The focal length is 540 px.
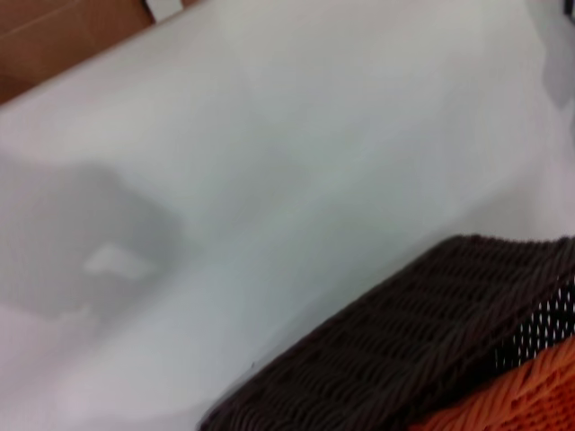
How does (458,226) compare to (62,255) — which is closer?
(62,255)

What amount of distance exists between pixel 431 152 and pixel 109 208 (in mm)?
204

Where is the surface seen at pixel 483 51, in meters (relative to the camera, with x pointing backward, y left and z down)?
(-0.361, -0.125, -0.109)

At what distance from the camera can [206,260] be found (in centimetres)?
27.3

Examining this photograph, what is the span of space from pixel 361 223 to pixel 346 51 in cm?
9.8

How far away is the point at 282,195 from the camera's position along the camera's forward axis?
11.44 inches

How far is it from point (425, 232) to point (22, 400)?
247 mm

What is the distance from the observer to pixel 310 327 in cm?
31.5

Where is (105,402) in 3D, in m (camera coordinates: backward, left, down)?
(-0.258, 0.088, 0.087)

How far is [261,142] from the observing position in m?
0.278

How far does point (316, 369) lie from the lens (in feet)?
0.911

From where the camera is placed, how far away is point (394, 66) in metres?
0.318

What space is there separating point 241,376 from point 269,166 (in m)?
0.114

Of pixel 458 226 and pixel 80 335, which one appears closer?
pixel 80 335

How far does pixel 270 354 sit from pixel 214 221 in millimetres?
85

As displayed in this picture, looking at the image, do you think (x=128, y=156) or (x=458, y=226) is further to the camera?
(x=458, y=226)

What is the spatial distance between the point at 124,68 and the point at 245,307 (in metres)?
0.133

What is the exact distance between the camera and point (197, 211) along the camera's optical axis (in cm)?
26.6

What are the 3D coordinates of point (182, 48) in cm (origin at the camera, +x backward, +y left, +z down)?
(-24.5, 5.0, -7.6)

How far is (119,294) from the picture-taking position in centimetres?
25.3

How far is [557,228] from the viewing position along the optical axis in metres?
0.459
